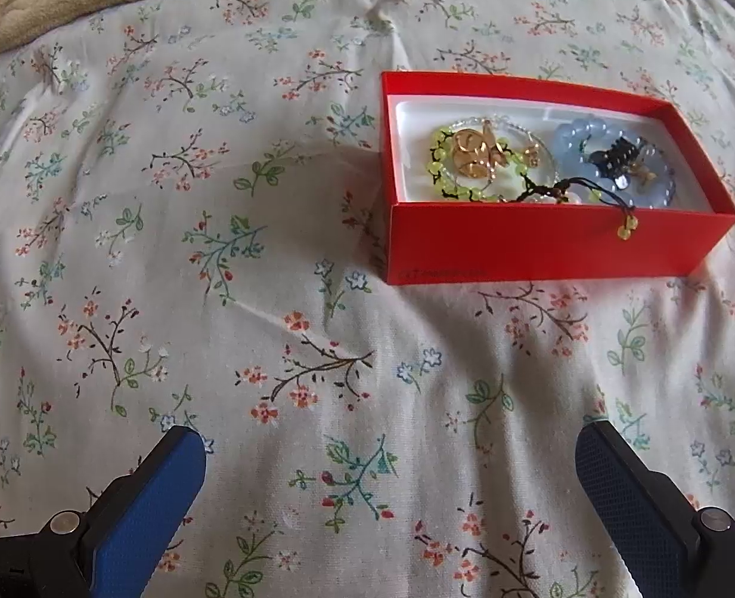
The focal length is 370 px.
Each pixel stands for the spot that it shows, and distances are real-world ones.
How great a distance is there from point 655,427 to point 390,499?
5.23 inches

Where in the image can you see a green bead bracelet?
(444, 171)

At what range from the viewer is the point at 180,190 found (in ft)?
0.769

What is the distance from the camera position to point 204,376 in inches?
7.36

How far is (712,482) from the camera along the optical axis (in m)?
0.154

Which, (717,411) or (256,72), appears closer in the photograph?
(717,411)

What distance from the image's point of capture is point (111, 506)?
0.070 meters

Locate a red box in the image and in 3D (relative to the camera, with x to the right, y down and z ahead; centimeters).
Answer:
[547,244], at (7.9, -2.4, 18.0)

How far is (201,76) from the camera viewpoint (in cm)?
28.2

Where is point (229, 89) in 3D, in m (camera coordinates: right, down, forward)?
(-0.099, -0.146, 0.272)

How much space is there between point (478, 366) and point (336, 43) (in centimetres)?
25.6

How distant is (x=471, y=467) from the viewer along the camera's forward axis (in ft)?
0.561

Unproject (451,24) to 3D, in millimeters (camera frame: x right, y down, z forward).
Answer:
(67, -228, 306)

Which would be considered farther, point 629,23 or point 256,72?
point 629,23

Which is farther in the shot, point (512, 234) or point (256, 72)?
point (256, 72)

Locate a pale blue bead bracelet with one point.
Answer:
(578, 142)

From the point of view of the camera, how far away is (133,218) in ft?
0.758

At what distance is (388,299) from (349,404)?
2.04 inches

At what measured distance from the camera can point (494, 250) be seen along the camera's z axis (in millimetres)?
184

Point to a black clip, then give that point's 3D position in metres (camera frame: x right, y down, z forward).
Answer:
(620, 157), at (0.127, -0.072, 0.186)

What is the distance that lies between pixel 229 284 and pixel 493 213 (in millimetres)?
127
